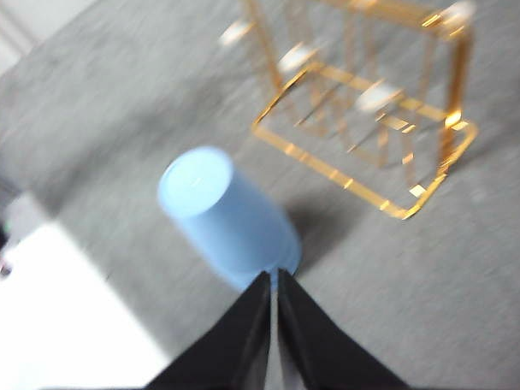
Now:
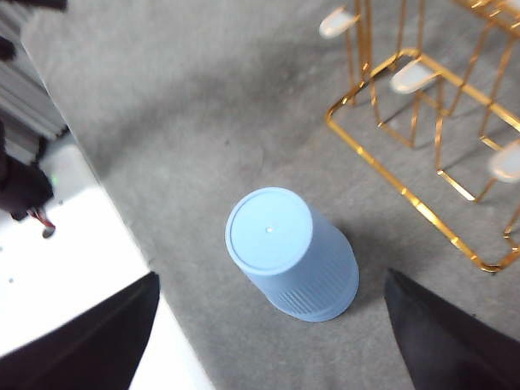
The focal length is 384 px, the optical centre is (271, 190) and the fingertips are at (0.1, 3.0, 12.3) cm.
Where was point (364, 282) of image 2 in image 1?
[305, 250]
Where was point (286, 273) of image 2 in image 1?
[215, 209]
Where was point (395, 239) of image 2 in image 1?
[324, 210]
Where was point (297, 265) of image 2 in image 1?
[223, 201]
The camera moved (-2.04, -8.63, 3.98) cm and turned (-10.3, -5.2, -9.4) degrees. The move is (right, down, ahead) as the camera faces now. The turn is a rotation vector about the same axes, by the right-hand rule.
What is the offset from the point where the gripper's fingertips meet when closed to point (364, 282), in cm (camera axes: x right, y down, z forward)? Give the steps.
In image 1: (305, 250)
Lens distortion: small
With the camera's turn undone = (305, 250) rotated by (10.3, 5.2, 9.4) degrees = (335, 189)
Parallax in y = 189 − 282 = -93 px
Pixels from centre = 189 − 190 = -1 px
Depth = (focal length × move down − pixels from centre × move ahead) ÷ parallax = (384 × (-8.63) − (-1) × 3.98) ÷ (-93) = (-3313.92 − (-3.98)) ÷ (-93) = -3309.94 ÷ (-93) = 35.6 cm
Right of the camera = (x − centre x) × depth ÷ focal length = (364 − 271) × 35.6 ÷ 384 = 8.6 cm
Down from the camera = (y − centre y) × depth ÷ focal length = (282 − 190) × 35.6 ÷ 384 = 8.5 cm
Offset = (right, down, depth) − fingertips = (8.6, 8.5, 35.6) − (0.1, 3.0, 12.3) = (8.5, 5.5, 23.3) cm
Would the fingertips close on that exact spot? no
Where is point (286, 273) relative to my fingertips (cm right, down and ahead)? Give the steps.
In image 1: (215, 209)
Lens distortion: small
With the camera's turn undone = (215, 209) rotated by (10.3, 5.2, 9.4) degrees = (253, 133)
Parallax in y = 133 − 273 = -140 px
Pixels from centre = 133 − 190 = -57 px
Depth = (focal length × move down − pixels from centre × move ahead) ÷ parallax = (384 × (-8.63) − (-57) × 3.98) ÷ (-140) = (-3313.92 − (-226.86)) ÷ (-140) = -3087.06 ÷ (-140) = 22.1 cm
Right of the camera = (x − centre x) × depth ÷ focal length = (286 − 271) × 22.1 ÷ 384 = 0.9 cm
Down from the camera = (y − centre y) × depth ÷ focal length = (273 − 190) × 22.1 ÷ 384 = 4.8 cm
Offset = (right, down, depth) − fingertips = (0.9, 4.8, 22.1) − (0.1, 3.0, 12.3) = (0.8, 1.8, 9.8) cm
Would the fingertips close on that exact spot? no
